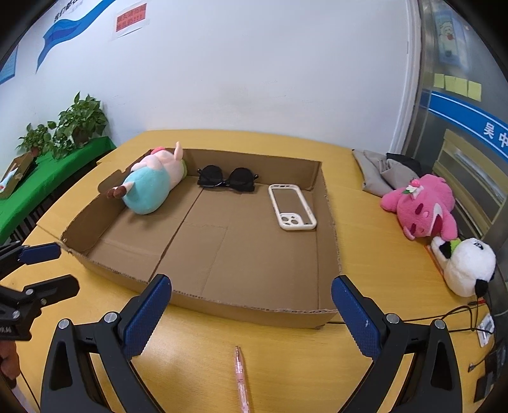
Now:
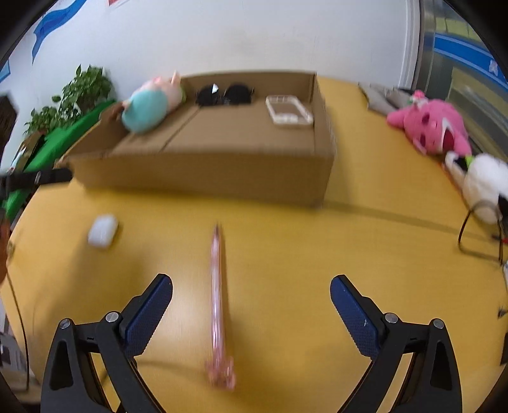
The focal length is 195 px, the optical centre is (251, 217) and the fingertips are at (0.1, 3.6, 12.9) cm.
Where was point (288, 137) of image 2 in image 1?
[292, 244]
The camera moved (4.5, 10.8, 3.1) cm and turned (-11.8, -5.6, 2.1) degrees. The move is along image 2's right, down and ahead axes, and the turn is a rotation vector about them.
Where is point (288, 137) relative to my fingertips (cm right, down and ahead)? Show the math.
Match in image 1: (292, 244)
Lens distortion: too large to triangulate
Depth by eye ≈ 29.7 cm
Right of the camera ≈ 6.1 cm
Down from the camera ≈ -13.3 cm
Offset = (right, down, depth) - fingertips = (6.1, -13.3, 29.7) - (0.1, 3.6, 12.9) = (6.0, -16.9, 16.8) cm
Between the fingers? no
